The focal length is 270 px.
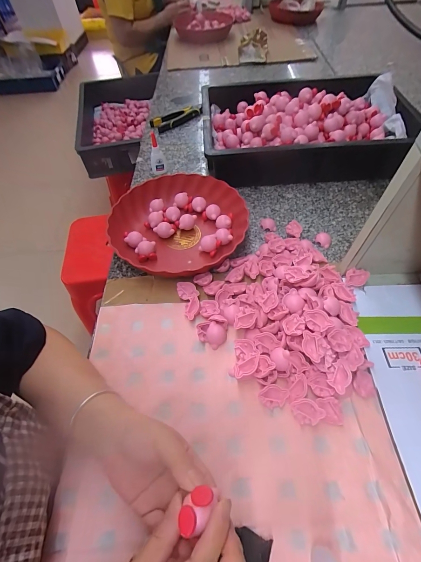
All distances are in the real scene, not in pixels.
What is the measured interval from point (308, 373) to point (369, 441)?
96 millimetres

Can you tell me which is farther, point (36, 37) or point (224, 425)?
point (36, 37)

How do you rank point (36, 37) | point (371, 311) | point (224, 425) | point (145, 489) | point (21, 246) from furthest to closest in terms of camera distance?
point (36, 37)
point (21, 246)
point (371, 311)
point (224, 425)
point (145, 489)

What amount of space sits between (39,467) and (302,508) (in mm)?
264

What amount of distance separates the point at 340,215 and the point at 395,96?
0.310m

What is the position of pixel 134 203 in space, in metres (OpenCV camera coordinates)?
(-0.144, -0.147, 0.523)

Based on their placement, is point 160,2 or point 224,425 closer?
point 224,425

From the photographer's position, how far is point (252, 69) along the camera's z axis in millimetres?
911

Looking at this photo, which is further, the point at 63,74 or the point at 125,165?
the point at 63,74

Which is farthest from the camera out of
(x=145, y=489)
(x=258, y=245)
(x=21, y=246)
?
(x=21, y=246)

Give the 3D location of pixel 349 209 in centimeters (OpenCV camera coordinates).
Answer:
(27.3, -14.1, 53.8)

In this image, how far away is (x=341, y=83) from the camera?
2.122 ft

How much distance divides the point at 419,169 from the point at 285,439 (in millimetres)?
324

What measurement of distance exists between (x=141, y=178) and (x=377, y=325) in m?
0.536

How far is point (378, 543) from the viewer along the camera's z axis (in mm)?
268

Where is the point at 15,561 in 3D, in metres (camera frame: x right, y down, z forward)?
(-0.153, 0.220, 0.215)

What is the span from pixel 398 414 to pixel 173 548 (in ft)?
0.923

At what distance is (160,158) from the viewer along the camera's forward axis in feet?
1.920

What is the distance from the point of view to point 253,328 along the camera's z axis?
388mm

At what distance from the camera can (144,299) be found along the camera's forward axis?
43.0 cm

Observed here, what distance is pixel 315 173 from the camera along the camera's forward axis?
1.852 feet

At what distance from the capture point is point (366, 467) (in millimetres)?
301

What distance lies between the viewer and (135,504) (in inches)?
9.96
